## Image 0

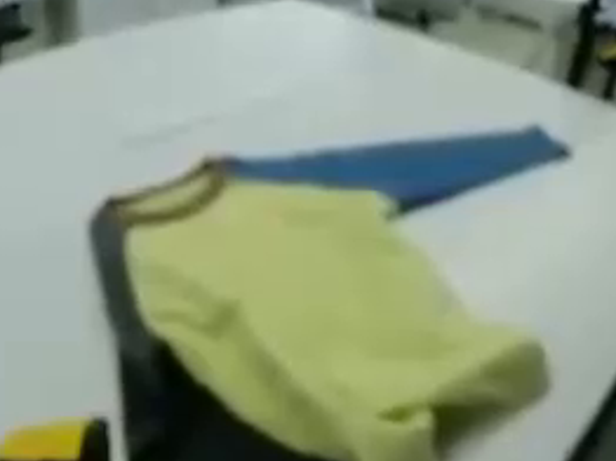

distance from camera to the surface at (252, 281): 0.41 metres
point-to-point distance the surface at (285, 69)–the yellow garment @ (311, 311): 0.57 metres
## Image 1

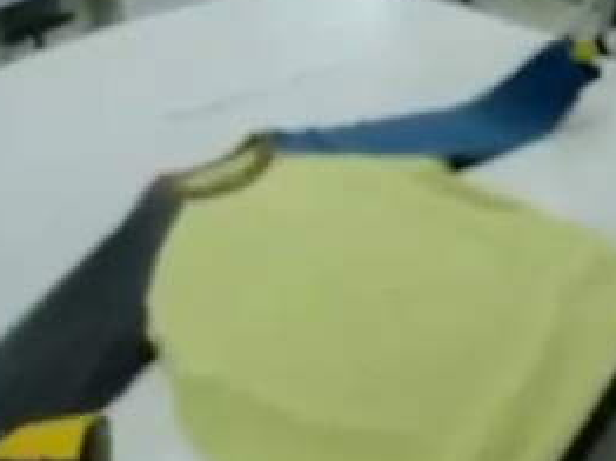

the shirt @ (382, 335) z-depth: 0.35 metres
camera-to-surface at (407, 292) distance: 0.38 metres
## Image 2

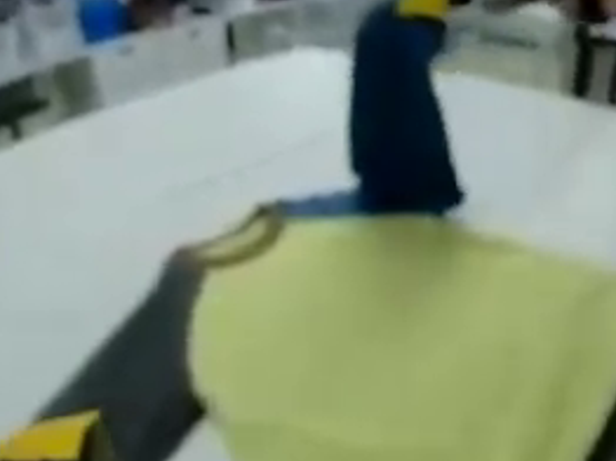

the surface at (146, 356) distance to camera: 0.42 metres
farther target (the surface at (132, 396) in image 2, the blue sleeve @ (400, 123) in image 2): the blue sleeve @ (400, 123) in image 2
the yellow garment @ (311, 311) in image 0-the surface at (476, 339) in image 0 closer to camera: the surface at (476, 339) in image 0
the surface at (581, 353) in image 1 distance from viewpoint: 0.31 metres
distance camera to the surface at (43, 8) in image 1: 2.72 metres
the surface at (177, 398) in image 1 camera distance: 0.32 metres
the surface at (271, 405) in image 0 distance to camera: 0.31 metres
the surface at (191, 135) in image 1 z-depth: 0.60 metres
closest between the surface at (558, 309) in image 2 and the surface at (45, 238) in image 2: the surface at (558, 309) in image 2
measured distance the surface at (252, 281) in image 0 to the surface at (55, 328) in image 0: 0.17 metres
